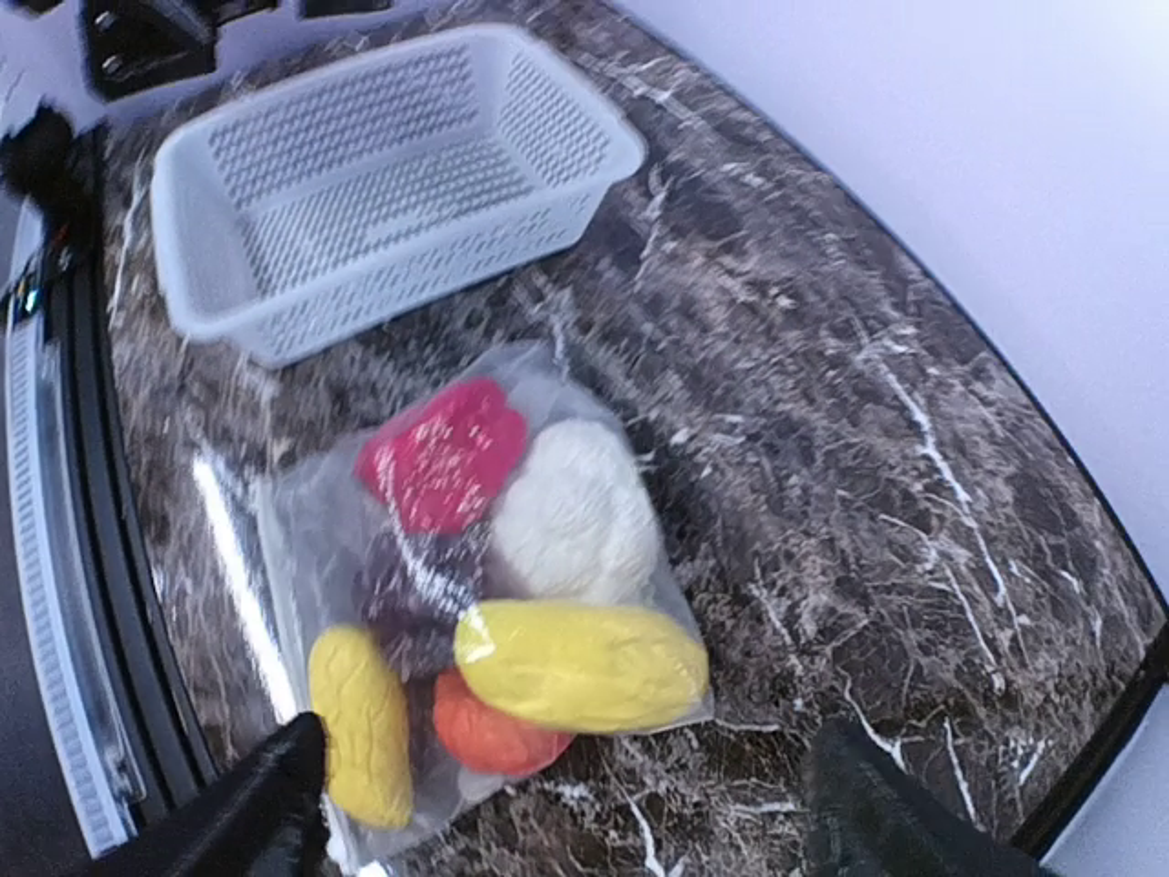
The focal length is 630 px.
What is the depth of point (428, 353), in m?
0.452
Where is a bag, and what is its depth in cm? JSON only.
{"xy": [435, 547], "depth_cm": 33.1}
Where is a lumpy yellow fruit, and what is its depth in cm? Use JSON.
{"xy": [561, 665], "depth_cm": 26.5}
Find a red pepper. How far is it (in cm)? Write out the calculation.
Pixel: (441, 461)
Opposite edges: (391, 507), (507, 407)
Span in pixels = √((507 - 391)² + (507 - 407)²) = 153 px
Real span ≈ 8.5 cm
Distance from the camera = focal length × real span / span in pixels = 630 × 8.5 / 153 = 35.0 cm
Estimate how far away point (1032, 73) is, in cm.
34.8
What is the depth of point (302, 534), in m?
0.385
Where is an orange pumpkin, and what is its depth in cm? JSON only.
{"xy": [488, 740], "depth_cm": 28.4}
